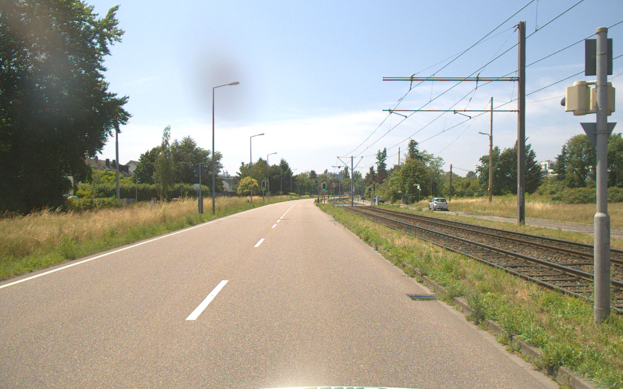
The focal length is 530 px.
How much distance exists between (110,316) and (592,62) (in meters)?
6.45

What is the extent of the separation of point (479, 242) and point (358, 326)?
15843 mm

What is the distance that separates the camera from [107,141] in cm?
3543

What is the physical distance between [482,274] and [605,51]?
14.7 feet

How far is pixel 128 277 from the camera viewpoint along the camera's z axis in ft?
32.6

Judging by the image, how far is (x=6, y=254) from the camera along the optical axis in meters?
11.8

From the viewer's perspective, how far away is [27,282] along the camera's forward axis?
31.0 ft

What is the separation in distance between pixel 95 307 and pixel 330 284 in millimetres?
3835

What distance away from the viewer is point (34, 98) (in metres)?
30.2

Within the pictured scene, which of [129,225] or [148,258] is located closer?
[148,258]

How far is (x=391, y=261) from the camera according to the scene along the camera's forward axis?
1257 cm

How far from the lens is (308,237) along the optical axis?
19415 mm

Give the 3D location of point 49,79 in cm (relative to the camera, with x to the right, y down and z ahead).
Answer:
(-1536, -644, 3109)

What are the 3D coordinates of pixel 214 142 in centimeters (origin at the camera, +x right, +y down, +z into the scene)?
(-647, -332, 3524)

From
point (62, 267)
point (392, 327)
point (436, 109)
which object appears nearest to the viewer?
point (392, 327)

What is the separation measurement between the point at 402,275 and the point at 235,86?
27.2 meters

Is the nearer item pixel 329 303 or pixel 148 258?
pixel 329 303

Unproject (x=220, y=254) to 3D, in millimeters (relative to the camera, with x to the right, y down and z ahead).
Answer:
(-2346, 1478, 13734)

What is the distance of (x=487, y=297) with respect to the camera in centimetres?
729

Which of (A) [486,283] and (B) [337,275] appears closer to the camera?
(A) [486,283]

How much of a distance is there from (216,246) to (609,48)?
12162 millimetres

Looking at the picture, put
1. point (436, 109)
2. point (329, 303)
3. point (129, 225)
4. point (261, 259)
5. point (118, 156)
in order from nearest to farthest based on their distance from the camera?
point (329, 303) → point (261, 259) → point (129, 225) → point (436, 109) → point (118, 156)

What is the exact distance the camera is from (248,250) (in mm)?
14815
